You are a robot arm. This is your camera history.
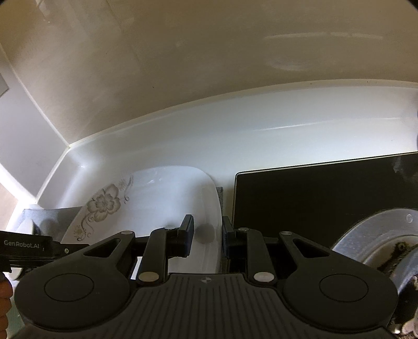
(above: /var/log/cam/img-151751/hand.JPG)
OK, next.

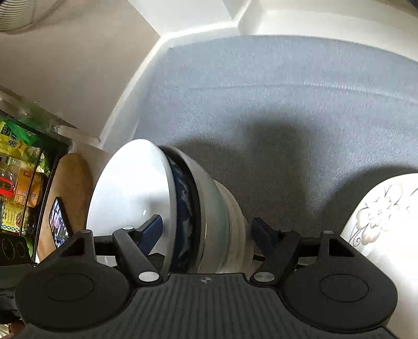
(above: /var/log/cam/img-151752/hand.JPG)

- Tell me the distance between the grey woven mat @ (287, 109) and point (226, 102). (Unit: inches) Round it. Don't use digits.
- Three inches
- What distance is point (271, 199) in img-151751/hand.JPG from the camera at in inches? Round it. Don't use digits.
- Seven inches
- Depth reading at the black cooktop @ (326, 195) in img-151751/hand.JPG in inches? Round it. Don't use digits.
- Six inches
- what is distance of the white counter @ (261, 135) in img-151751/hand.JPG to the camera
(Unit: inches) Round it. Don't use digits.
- Nine inches
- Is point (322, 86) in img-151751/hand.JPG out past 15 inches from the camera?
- No
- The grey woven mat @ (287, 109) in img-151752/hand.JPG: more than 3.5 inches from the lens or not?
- Yes
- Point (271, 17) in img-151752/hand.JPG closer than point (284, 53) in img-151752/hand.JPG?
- No
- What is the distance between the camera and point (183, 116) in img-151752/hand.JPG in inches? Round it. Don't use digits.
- Eleven inches
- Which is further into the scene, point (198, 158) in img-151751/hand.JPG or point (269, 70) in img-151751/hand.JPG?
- Point (198, 158) in img-151751/hand.JPG
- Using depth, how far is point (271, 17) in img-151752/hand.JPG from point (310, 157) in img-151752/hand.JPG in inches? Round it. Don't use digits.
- Eleven inches
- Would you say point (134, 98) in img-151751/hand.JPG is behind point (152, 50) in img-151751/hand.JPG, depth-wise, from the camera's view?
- Yes
